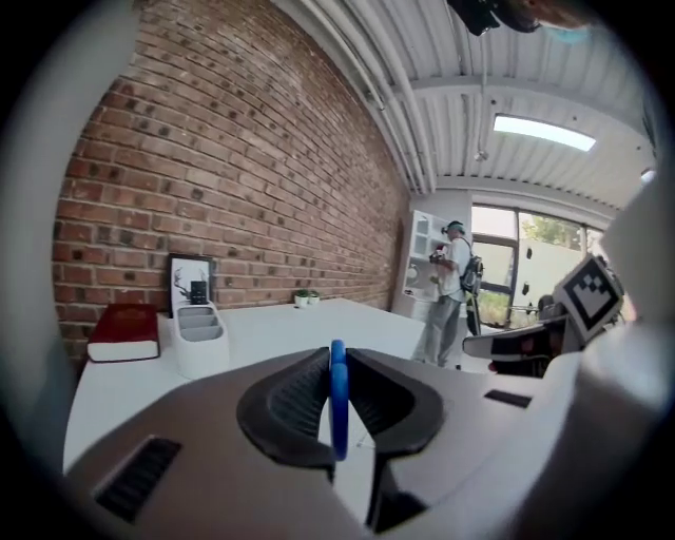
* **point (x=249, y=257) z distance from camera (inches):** 24.4
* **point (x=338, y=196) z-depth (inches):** 40.6
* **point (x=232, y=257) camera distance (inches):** 22.1
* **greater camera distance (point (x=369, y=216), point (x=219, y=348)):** point (x=369, y=216)
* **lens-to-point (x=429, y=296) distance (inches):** 79.0
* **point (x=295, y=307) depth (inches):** 30.6
